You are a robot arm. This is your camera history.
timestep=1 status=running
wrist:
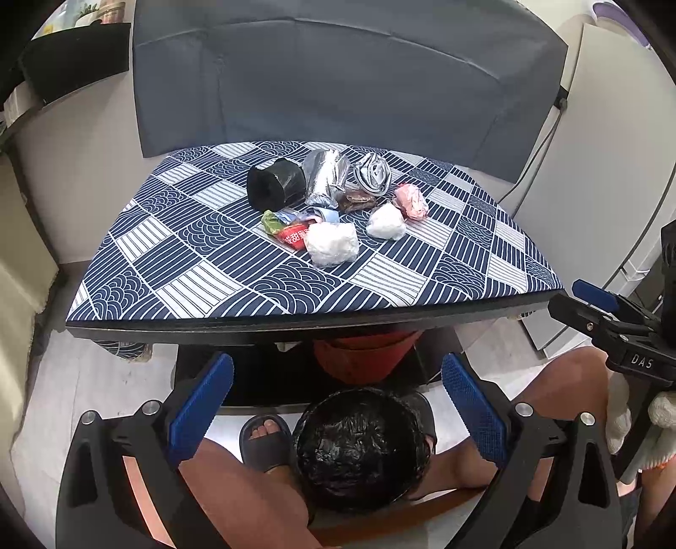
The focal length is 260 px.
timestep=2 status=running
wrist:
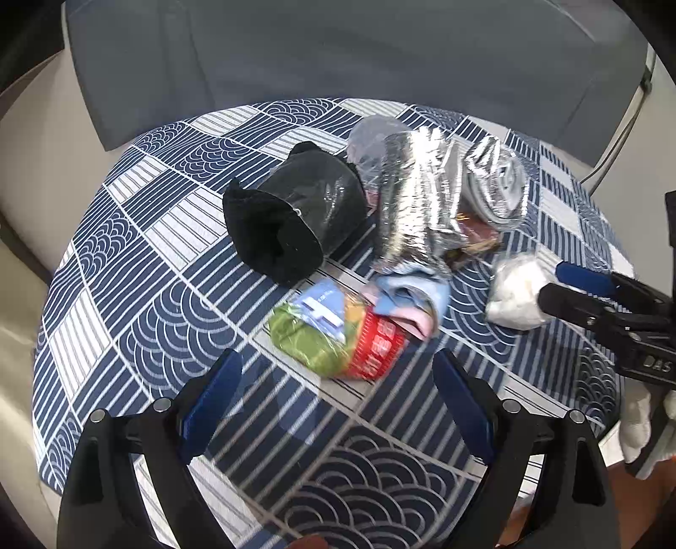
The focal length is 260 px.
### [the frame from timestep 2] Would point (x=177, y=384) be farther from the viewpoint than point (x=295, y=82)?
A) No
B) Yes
A) No

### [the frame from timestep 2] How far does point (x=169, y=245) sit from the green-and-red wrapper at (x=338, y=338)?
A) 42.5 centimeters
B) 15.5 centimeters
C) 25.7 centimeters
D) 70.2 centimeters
B) 15.5 centimeters

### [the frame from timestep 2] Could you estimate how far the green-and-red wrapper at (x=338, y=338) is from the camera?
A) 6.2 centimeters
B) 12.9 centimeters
B) 12.9 centimeters

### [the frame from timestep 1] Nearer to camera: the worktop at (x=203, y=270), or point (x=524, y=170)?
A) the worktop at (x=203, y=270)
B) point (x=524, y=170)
A) the worktop at (x=203, y=270)

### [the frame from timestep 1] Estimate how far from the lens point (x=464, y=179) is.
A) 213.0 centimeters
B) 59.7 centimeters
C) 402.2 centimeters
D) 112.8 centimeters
B) 59.7 centimeters

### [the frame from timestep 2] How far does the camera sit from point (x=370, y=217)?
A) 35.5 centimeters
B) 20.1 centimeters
B) 20.1 centimeters

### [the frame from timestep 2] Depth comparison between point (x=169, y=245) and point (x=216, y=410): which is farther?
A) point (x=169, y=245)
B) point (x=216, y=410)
A) point (x=169, y=245)

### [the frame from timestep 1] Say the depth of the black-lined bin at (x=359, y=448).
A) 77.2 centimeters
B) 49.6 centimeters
B) 49.6 centimeters

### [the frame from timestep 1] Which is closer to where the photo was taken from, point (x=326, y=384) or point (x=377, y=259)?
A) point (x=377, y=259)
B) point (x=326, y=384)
A) point (x=377, y=259)

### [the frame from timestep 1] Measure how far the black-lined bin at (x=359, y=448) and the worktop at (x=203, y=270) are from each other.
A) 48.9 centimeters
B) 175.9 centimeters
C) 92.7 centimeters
A) 48.9 centimeters

